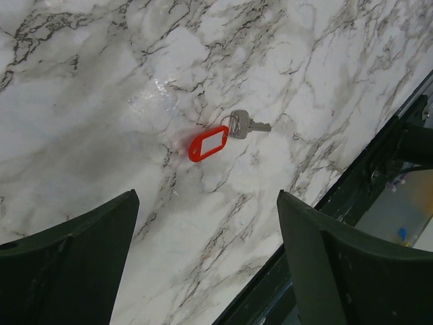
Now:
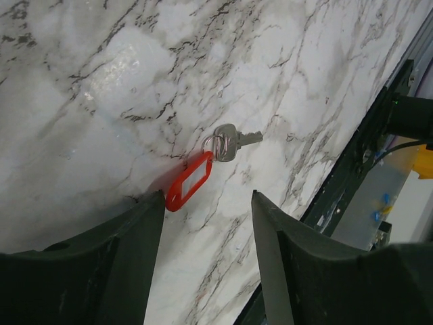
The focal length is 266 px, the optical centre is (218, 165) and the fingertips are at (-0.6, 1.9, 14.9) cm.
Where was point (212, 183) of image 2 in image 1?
[226, 155]
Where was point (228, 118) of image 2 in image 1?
[243, 106]
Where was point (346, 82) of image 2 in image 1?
[353, 102]
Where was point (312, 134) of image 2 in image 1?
[318, 140]
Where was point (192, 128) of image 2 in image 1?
[215, 106]
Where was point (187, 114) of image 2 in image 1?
[212, 95]
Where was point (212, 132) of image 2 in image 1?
[230, 113]
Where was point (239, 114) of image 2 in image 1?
[253, 104]
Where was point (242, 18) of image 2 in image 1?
[260, 33]
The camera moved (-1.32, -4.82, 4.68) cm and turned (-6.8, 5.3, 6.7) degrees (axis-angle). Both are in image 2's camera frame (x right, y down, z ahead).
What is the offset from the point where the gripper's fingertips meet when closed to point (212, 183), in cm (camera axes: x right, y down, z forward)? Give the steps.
Same point in image 1: (226, 155)
Lens distortion: small
Corrected for the turn = (226, 155) rotated by (6.8, -5.3, -6.7) degrees = (198, 124)
Disparity in y = 124 - 183 = -59 px
Pixels from centre = 124 - 165 = -41 px
Depth = (focal length · move down - pixels from centre · move ahead) / disparity = (266 · (-4.82) - (-41) · 4.68) / (-59) = (-1282.12 - (-191.88)) / (-59) = -1090.24 / (-59) = 18.5 cm
Right of the camera = (x - centre x) · depth / focal length = (212 - 218) · 18.5 / 266 = -0.4 cm
Down from the camera = (y - centre y) · depth / focal length = (183 - 165) · 18.5 / 266 = 1.3 cm
From the fingertips = (right, down, depth) - fingertips = (-0.4, 1.3, 18.5) - (-0.6, 1.9, 14.9) = (0.2, -0.6, 3.6) cm
Would closing now pinch that exact spot? no
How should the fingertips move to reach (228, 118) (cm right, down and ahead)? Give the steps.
Same point in image 1: (243, 106)
Lens distortion: small
Corrected for the turn = (243, 106) rotated by (6.8, -5.3, -6.7) degrees = (210, 71)
Disparity in y = 71 - 118 = -47 px
Pixels from centre = 71 - 165 = -94 px
Depth = (focal length · move down - pixels from centre · move ahead) / disparity = (266 · (-4.82) - (-94) · 4.68) / (-47) = (-1282.12 - (-439.92)) / (-47) = -842.2 / (-47) = 17.9 cm
Right of the camera = (x - centre x) · depth / focal length = (228 - 218) · 17.9 / 266 = 0.7 cm
Down from the camera = (y - centre y) · depth / focal length = (118 - 165) · 17.9 / 266 = -3.2 cm
From the fingertips = (right, down, depth) - fingertips = (0.7, -3.2, 17.9) - (-0.6, 1.9, 14.9) = (1.3, -5.1, 3.0) cm
Would closing now pinch that exact spot? no
